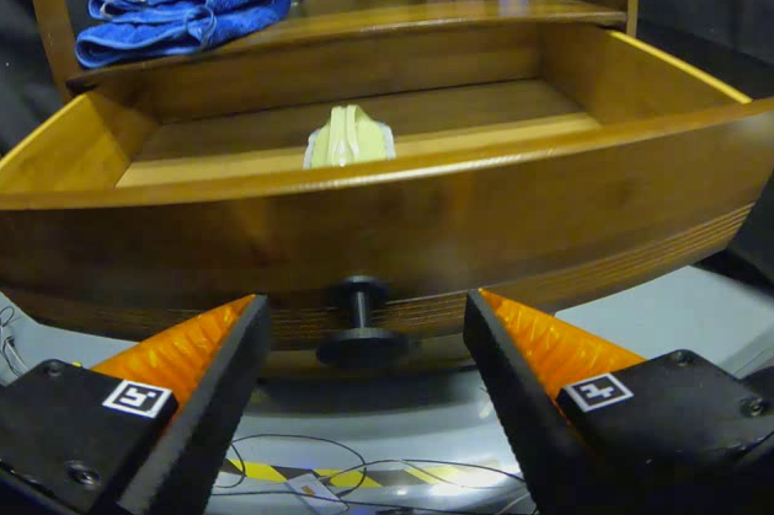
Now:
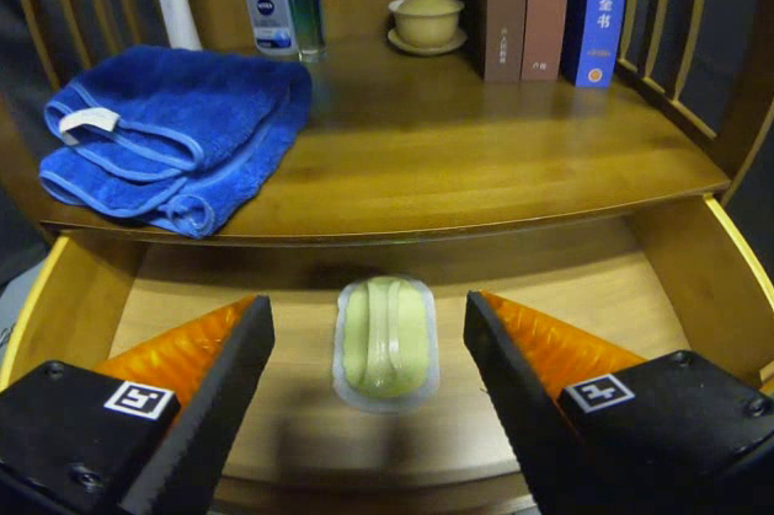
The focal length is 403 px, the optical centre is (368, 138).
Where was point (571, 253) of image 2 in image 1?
[519, 112]
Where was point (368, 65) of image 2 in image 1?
[337, 5]
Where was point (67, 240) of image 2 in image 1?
[86, 93]
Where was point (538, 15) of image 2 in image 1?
out of view
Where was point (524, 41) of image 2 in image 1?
out of view
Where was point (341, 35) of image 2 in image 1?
out of view
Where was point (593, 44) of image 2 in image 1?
out of view
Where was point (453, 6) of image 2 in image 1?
out of view
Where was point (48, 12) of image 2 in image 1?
out of view
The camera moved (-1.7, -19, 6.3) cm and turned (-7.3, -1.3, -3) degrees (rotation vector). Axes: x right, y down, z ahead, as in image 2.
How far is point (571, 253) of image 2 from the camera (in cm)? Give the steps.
Same point in image 1: (519, 112)
Lens distortion: too large to triangulate
Estimated depth ~ 31.5 cm
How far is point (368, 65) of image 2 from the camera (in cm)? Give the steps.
Same point in image 1: (337, 5)
Lens distortion: too large to triangulate
Estimated depth ~ 41.8 cm
